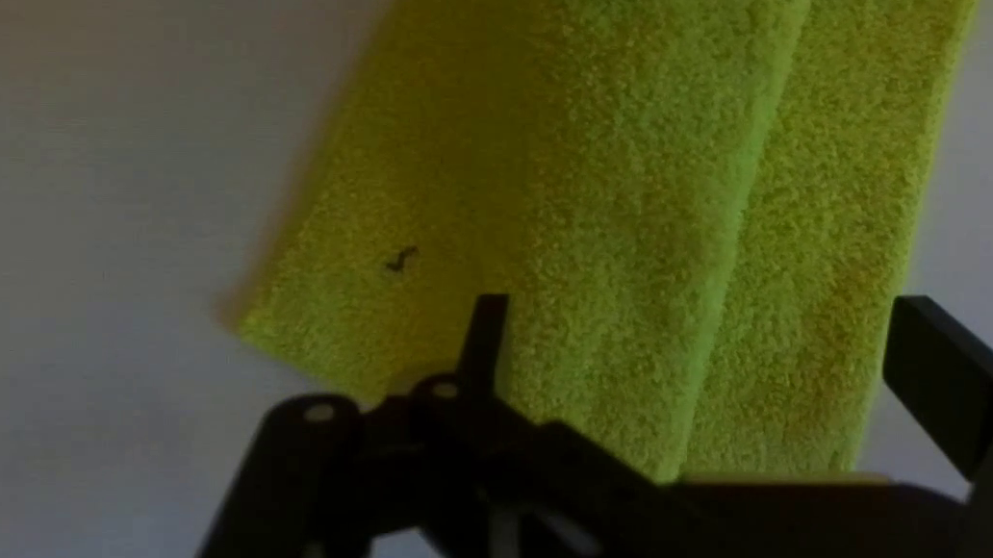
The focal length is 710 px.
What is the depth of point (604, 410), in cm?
18.6
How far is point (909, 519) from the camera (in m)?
0.088
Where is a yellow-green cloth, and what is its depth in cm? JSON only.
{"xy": [625, 148], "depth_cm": 17.3}
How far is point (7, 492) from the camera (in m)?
0.215
